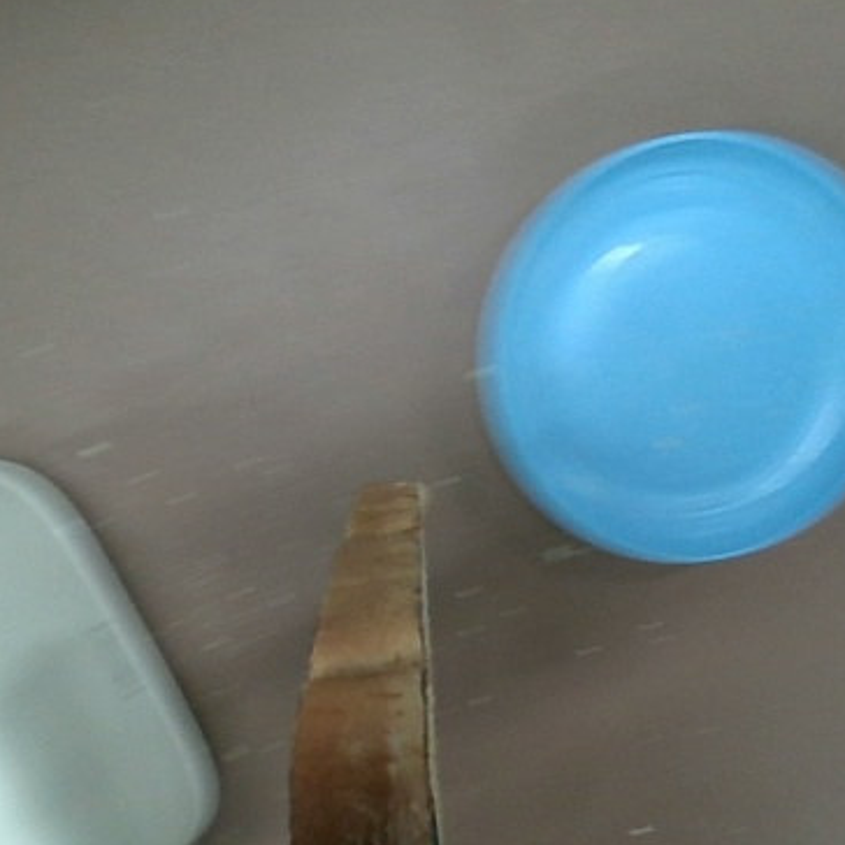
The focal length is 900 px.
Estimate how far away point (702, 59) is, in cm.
41.5
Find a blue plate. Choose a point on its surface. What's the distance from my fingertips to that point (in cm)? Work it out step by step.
Where the fingertips would meet: pixel (376, 841), depth ≈ 16.4 cm
Blue plate: pixel (699, 328), depth ≈ 43.2 cm
Forward = object depth - fingertip depth = 43.2 - 16.4 = 26.8 cm
Right of the fingertips ≈ 13.9 cm
Down from the fingertips ≈ -14.6 cm
Distance = √(forward² + right² + down²) = √(26.8² + 13.9² + (-14.6)²) = 33.5 cm
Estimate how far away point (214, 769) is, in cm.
48.3
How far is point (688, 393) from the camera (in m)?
0.439
